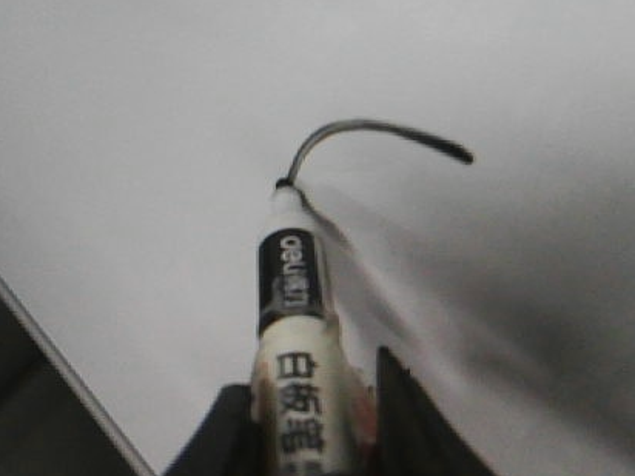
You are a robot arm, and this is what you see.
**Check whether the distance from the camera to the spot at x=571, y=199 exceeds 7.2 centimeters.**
Yes

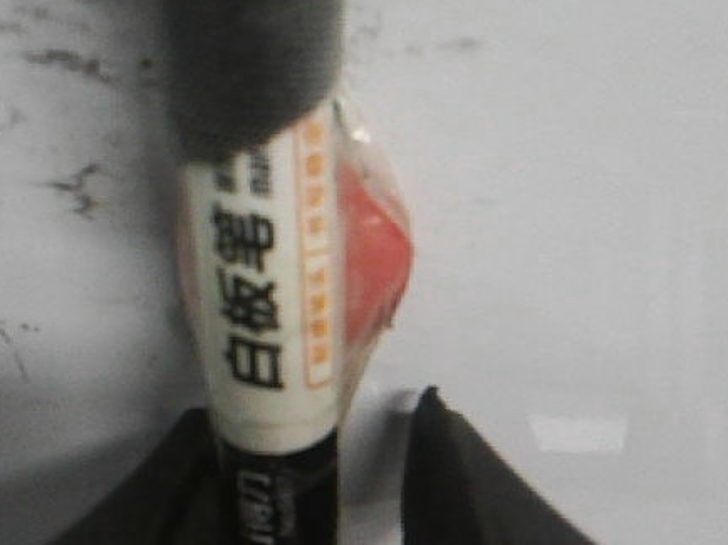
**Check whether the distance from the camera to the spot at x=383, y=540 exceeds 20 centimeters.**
No

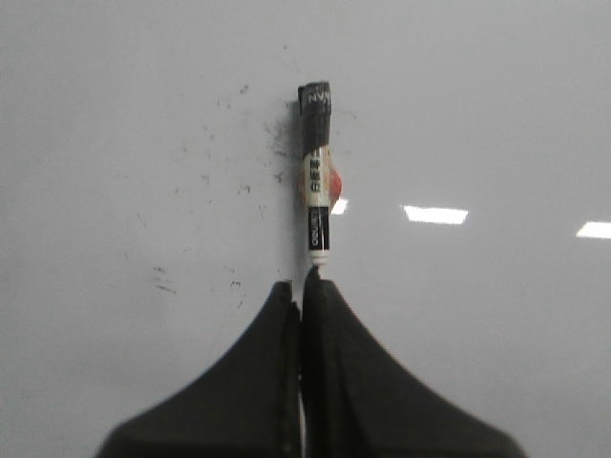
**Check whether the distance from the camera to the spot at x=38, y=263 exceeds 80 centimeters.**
No

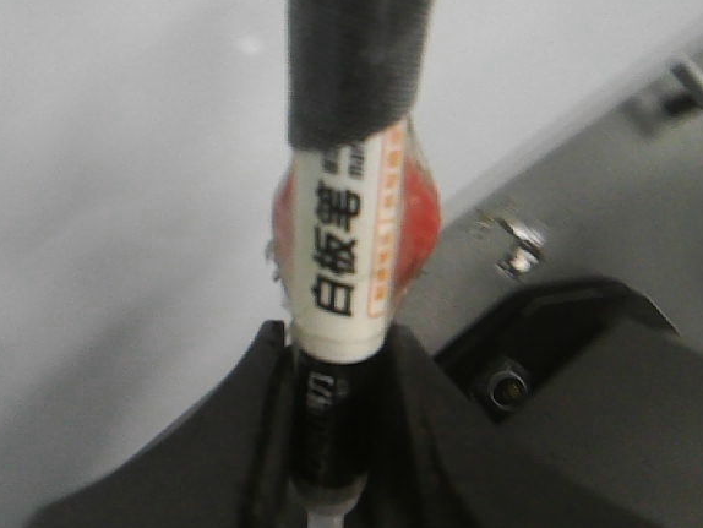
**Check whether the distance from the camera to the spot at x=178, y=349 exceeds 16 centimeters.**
Yes

